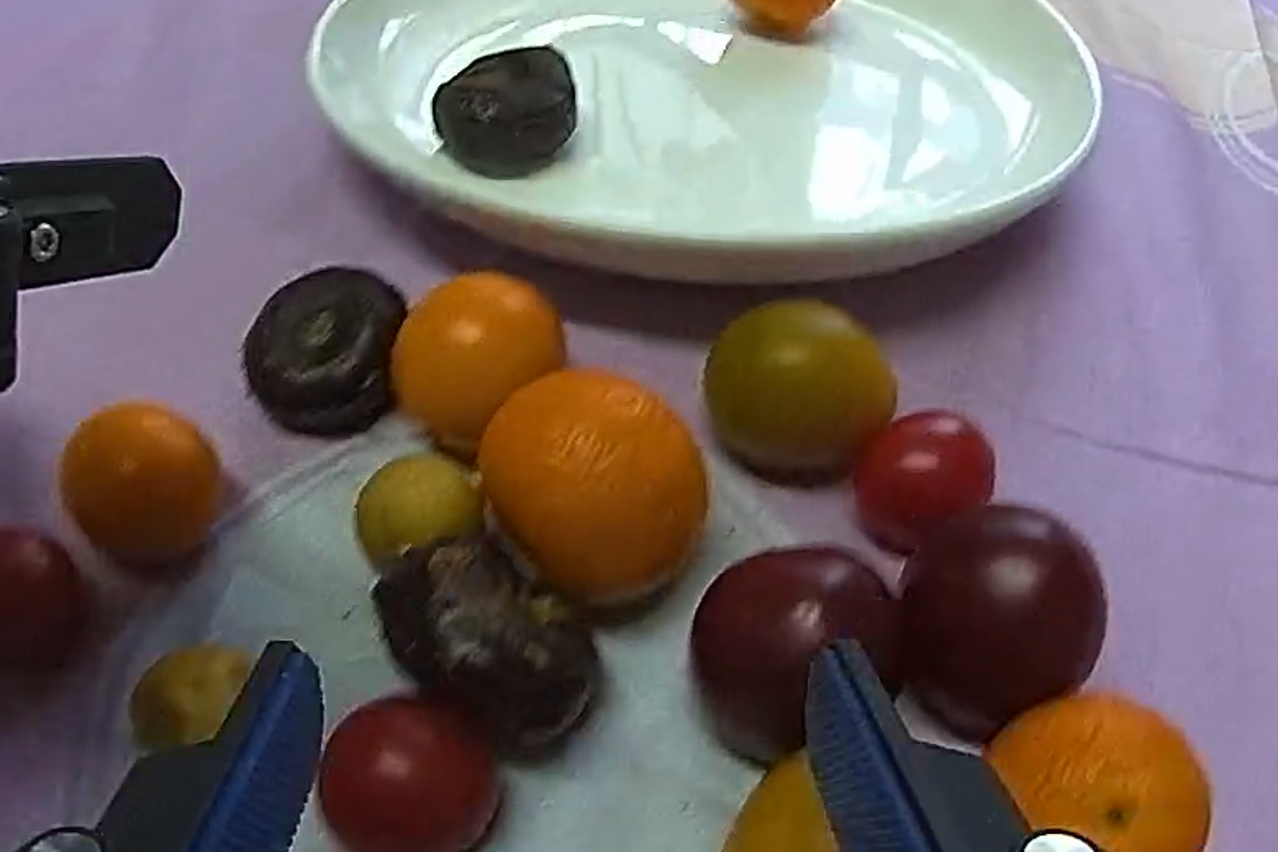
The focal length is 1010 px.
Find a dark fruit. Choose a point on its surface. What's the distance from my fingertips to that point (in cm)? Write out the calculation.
Where the fingertips would meet: pixel (575, 683), depth ≈ 12.9 cm
Dark fruit: pixel (775, 608), depth ≈ 16.2 cm
Forward = object depth - fingertip depth = 16.2 - 12.9 = 3.3 cm
Right of the fingertips ≈ 3.3 cm
Down from the fingertips ≈ -0.3 cm
Distance = sqrt(forward^2 + right^2 + down^2) = sqrt(3.3^2 + 3.3^2 + (-0.3)^2) = 4.7 cm
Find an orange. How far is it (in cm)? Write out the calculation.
Position in the image: (593, 475)
Edges: (519, 390), (676, 575)
Apparent size = sqrt((676 - 519)^2 + (575 - 390)^2) = 243 px
Real size ≈ 4.5 cm
Distance from the camera = focal length * real size / apparent size = 1010 * 4.5 / 243 = 18.7 cm
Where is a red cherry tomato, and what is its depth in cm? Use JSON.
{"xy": [931, 467], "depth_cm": 19.4}
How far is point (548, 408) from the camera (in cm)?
18.7
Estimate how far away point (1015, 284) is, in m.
0.263
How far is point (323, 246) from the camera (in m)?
0.281
